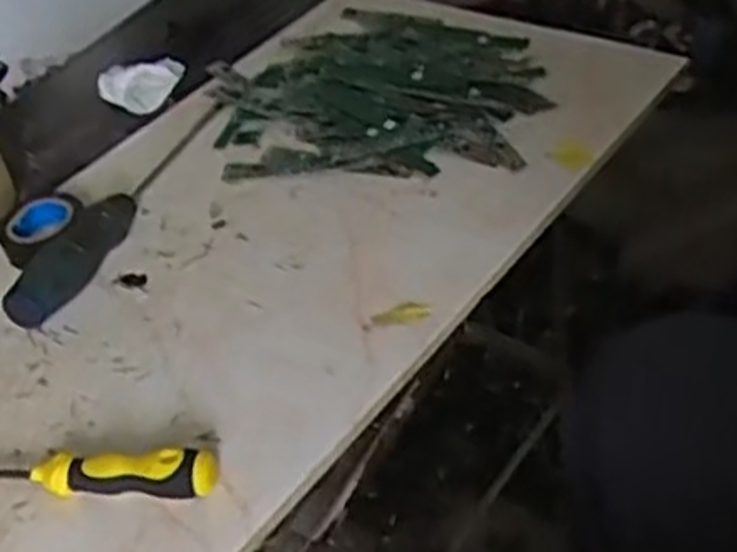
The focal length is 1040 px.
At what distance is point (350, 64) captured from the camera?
2.303 feet

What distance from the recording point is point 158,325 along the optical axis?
0.564 metres

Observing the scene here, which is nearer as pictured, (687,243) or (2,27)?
(687,243)

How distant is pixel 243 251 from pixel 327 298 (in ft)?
0.232

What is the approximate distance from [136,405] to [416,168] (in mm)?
225

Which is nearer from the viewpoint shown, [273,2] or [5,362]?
[5,362]

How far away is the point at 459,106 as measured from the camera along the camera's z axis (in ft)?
2.162

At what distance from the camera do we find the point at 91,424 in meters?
0.516

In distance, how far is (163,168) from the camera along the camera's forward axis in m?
0.675

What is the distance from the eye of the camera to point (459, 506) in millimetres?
952

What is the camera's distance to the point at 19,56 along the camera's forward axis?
4.895 feet

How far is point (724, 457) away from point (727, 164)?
30.47 inches

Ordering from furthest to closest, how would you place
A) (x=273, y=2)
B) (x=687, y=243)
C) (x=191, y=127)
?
1. (x=687, y=243)
2. (x=273, y=2)
3. (x=191, y=127)

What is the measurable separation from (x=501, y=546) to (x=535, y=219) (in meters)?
0.443

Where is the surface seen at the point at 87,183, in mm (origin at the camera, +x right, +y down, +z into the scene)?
(-181, -60, 676)

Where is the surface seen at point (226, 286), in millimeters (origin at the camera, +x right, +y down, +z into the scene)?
(-79, 6, 584)

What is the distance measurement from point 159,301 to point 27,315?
6.9cm

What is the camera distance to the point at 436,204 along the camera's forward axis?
1.994 feet

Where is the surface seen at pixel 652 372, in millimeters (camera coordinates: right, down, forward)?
(129, 44, 467)

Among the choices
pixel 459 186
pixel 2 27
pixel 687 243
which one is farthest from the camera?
pixel 2 27

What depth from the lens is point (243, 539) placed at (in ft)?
1.491

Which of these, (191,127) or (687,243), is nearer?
(191,127)

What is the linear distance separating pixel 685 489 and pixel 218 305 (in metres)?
0.267
